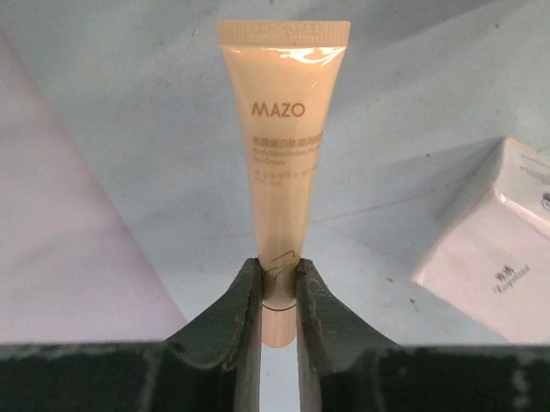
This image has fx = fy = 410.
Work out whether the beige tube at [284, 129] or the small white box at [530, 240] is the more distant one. small white box
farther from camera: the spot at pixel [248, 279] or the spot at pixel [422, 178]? spot at pixel [422, 178]
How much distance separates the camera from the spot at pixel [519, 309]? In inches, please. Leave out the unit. 6.2
